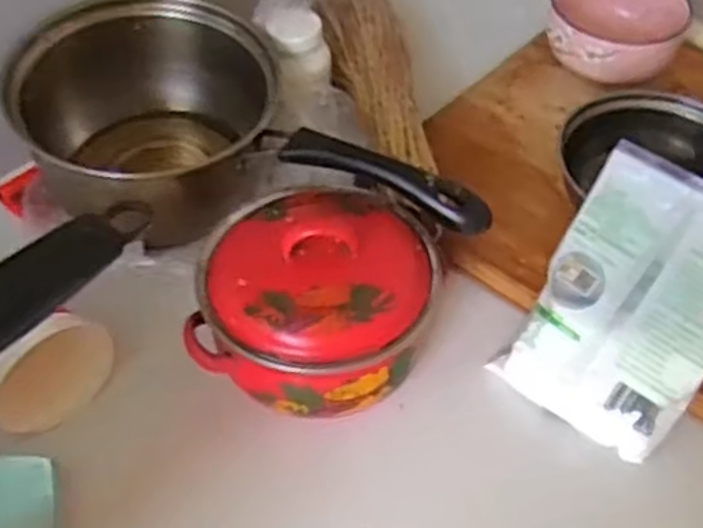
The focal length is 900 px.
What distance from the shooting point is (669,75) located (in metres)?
0.711

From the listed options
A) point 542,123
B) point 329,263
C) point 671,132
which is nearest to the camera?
point 329,263

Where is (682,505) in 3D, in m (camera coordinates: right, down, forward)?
(0.187, 0.136, 0.500)

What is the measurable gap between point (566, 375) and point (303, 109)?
0.845 feet

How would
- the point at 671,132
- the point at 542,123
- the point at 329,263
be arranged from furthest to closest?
the point at 542,123, the point at 671,132, the point at 329,263

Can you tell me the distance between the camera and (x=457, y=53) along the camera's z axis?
0.956m

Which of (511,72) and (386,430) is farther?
(511,72)

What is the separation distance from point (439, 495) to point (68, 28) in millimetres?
380

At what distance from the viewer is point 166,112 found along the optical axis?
26.58 inches

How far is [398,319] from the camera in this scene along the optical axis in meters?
0.485

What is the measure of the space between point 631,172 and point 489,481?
0.202 metres

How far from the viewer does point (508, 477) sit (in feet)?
1.655

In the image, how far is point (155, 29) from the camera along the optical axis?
643 millimetres

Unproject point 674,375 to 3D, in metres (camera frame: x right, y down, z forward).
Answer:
(0.180, 0.062, 0.493)

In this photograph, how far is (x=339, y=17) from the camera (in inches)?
29.18

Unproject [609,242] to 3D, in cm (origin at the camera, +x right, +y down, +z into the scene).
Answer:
(15.4, -1.3, 52.9)

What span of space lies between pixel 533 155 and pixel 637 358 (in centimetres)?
20.5

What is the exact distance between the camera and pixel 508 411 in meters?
0.533

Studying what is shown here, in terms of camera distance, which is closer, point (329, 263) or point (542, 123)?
point (329, 263)

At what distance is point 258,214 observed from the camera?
0.534 m

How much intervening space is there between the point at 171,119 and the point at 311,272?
0.800 feet

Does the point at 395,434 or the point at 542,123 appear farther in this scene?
the point at 542,123

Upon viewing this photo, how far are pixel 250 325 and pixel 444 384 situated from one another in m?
0.137
